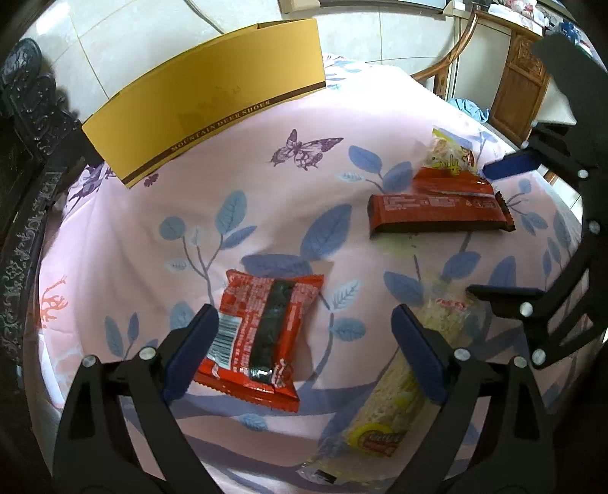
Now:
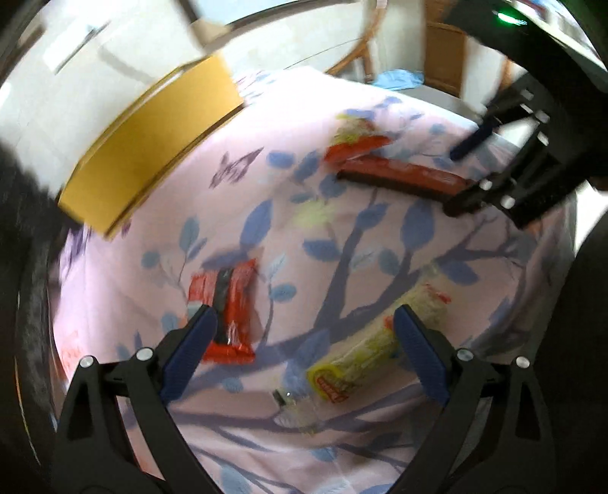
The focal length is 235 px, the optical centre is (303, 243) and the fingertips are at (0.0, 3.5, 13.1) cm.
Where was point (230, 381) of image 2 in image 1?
[252, 417]
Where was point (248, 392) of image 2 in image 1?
[273, 433]
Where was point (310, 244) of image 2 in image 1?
[392, 277]
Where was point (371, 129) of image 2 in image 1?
[470, 162]
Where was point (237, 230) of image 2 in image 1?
[300, 229]
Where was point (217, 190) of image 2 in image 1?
[278, 169]
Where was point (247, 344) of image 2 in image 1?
[291, 386]
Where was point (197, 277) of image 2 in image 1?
[239, 280]
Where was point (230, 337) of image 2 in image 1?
[274, 378]
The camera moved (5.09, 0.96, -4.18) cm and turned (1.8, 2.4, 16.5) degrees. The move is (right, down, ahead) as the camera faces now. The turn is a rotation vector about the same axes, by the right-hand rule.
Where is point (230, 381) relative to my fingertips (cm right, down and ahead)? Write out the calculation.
Same point in image 1: (252, 417)
Lens distortion: too large to triangulate
Depth ≈ 14.7 cm
Right of the camera ≈ -5.4 cm
Down from the camera ≈ 10.3 cm
From the fingertips = (right, down, depth) − fingertips = (-5.4, 10.3, 14.7) − (0.0, 3.5, 13.1) = (-5.4, 6.8, 1.6) cm
Between the fingers? no
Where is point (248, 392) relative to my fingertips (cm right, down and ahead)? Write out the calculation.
Same point in image 1: (273, 433)
Lens distortion: too large to triangulate
Depth ≈ 14.0 cm
Right of the camera ≈ -3.9 cm
Down from the camera ≈ 10.7 cm
From the fingertips = (right, down, depth) − fingertips = (-3.9, 10.7, 14.0) − (0.0, 3.5, 13.1) = (-3.9, 7.2, 0.9) cm
Between the fingers? no
